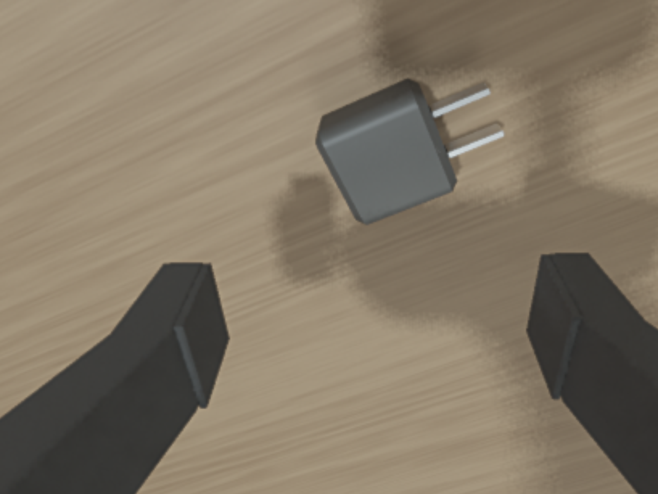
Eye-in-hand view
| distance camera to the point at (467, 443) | 21.8 centimetres. |
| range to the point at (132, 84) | 13.6 centimetres. |
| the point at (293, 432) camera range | 21.8 centimetres. |
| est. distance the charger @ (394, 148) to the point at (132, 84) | 7.5 centimetres. |
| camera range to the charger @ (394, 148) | 12.2 centimetres. |
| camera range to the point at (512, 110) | 13.3 centimetres. |
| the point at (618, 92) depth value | 12.8 centimetres. |
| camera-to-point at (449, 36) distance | 12.3 centimetres. |
